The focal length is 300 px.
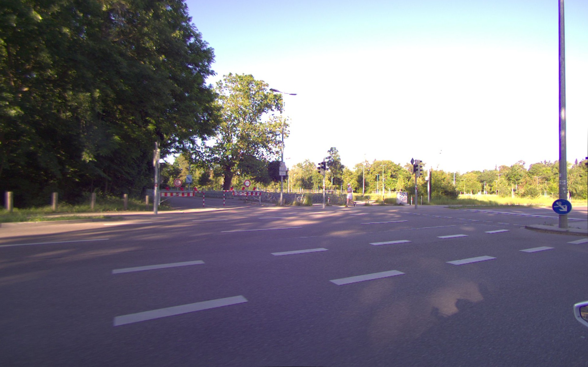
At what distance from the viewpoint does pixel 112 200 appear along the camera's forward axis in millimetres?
18060

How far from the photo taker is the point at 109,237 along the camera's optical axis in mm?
7565

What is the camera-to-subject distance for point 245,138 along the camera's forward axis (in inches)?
2257

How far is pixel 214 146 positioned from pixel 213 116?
3993 cm

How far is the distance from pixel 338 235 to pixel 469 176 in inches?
3134

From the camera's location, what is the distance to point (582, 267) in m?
5.93

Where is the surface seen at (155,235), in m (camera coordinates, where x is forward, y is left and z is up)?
(8.15, 3.80, -1.29)

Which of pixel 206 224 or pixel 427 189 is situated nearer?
pixel 206 224

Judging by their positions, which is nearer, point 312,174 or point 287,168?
point 287,168

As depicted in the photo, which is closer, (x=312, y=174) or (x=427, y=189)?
(x=427, y=189)

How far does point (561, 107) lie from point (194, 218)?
15.0 metres

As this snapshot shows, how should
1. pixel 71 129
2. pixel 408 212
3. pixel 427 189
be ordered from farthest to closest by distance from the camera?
pixel 427 189 > pixel 408 212 > pixel 71 129

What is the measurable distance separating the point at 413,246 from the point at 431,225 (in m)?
4.85

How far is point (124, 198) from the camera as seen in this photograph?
1689 centimetres

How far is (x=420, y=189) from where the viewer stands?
36.4m

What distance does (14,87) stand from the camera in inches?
438

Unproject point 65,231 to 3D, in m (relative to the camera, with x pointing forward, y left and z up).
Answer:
(8.36, 6.40, -1.21)

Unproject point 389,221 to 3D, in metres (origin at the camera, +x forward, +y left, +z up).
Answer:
(12.85, -3.96, -1.46)

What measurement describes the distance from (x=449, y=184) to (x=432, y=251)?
112 ft

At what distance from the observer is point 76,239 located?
7336 millimetres

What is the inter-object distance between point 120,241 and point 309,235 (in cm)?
490

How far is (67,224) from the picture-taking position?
31.2 ft

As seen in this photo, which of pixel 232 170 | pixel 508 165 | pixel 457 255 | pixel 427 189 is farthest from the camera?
pixel 232 170
